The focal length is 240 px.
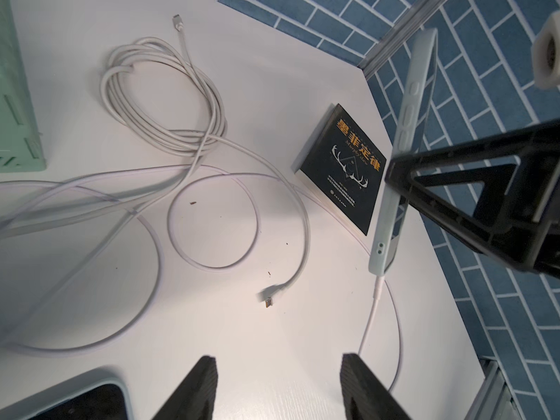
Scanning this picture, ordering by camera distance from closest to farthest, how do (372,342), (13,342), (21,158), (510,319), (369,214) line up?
(13,342)
(21,158)
(372,342)
(369,214)
(510,319)

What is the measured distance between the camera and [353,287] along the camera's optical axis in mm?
333

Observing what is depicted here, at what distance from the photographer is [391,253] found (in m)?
0.16

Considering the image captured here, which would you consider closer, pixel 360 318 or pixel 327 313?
pixel 327 313

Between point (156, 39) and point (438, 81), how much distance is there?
0.56m

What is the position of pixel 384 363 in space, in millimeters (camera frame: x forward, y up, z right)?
(318, -201, 146)

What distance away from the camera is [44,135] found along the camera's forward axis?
193mm

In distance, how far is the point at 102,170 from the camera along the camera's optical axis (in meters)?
0.21

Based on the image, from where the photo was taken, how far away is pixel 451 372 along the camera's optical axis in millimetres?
404

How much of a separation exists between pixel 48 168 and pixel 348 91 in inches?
20.60

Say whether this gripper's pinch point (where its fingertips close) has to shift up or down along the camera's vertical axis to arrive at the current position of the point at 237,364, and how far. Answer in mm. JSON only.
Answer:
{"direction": "down", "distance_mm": 81}

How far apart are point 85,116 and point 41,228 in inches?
3.96

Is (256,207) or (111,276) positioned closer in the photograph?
(111,276)

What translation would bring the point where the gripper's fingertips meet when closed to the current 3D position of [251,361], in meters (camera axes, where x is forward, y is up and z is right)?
(0.129, -0.083, -0.028)

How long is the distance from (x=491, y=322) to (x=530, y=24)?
20.72 inches

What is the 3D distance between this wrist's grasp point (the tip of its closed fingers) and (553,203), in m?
0.12

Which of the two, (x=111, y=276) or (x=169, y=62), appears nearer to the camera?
(x=111, y=276)

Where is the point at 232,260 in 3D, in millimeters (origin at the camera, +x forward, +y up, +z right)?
(247, -51, -50)

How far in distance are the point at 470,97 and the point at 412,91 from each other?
0.51m

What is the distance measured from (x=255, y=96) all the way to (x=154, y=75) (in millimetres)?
134

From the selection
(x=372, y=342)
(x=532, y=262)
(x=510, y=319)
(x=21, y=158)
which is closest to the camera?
(x=532, y=262)

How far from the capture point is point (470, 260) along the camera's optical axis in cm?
49.5

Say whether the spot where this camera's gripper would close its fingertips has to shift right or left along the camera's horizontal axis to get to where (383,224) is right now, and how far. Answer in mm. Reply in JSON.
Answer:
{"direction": "right", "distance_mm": 67}

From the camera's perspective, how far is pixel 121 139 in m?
0.23

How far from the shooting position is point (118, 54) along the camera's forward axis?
9.98 inches

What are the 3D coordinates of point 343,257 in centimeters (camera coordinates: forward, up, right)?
(34.1, -6.6, 9.3)

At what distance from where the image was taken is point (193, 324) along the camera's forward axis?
20.6 centimetres
